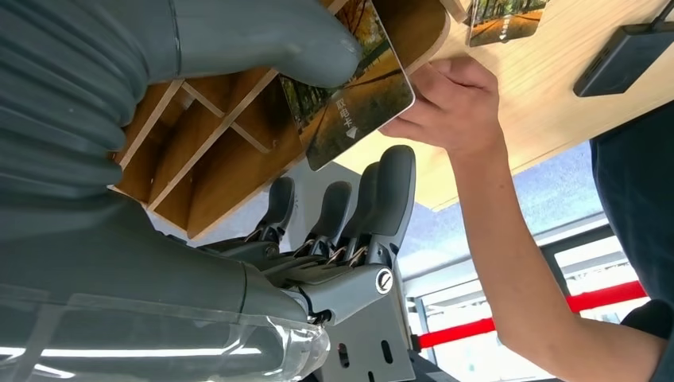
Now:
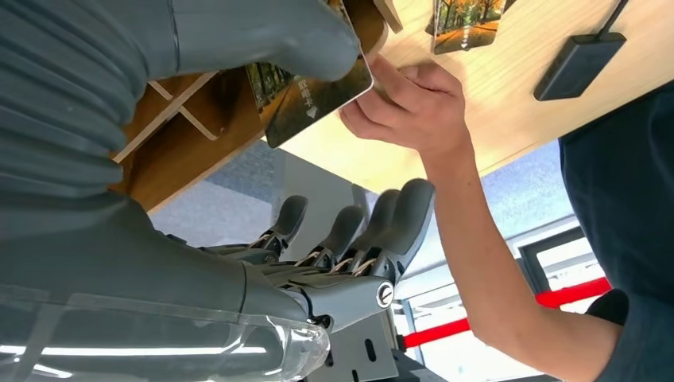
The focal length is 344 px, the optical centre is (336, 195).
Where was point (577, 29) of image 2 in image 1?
[627, 19]
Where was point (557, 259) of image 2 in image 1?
[576, 259]
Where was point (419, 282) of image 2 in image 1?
[431, 281]
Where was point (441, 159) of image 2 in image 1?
[472, 159]
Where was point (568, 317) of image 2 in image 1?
[606, 329]
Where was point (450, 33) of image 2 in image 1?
[488, 23]
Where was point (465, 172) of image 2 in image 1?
[497, 172]
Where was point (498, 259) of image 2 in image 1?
[531, 265]
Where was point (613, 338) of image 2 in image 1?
[656, 354]
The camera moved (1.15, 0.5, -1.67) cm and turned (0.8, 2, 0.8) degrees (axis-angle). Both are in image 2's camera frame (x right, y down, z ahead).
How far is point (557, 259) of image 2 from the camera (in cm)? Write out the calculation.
Match in image 1: (576, 259)
Lens distortion: small
Corrected for the turn = (576, 259) rotated by (-0.8, -2, -0.8) degrees = (560, 259)
Shift in x = 560 - 557 = 3 px, too small to triangulate
Depth by eye ~ 257.9 cm
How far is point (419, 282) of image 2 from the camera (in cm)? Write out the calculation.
Match in image 1: (431, 281)
Lens distortion: small
Corrected for the turn = (431, 281) rotated by (-0.8, -2, -0.8) degrees = (420, 284)
Shift in y = 284 - 282 = 2 px, too small to triangulate
Depth by eye ~ 264.3 cm
